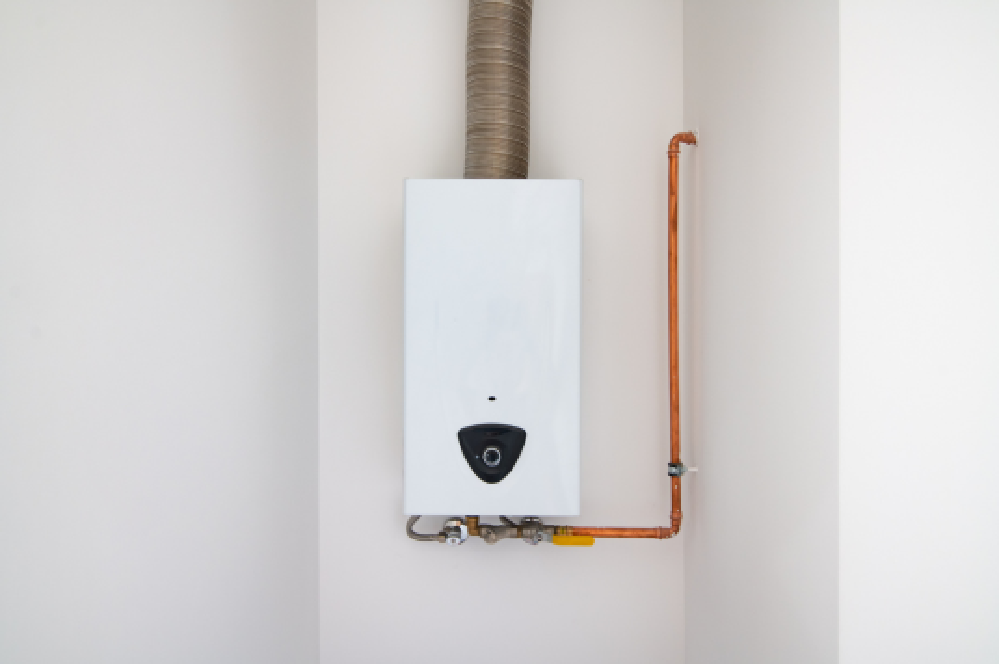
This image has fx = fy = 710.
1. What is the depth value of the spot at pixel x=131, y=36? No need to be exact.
36 inches
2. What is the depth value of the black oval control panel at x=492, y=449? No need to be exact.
48 inches
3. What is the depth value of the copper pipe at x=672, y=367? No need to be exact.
54 inches
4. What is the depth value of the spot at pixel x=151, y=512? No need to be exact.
37 inches
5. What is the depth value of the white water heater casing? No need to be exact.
47 inches
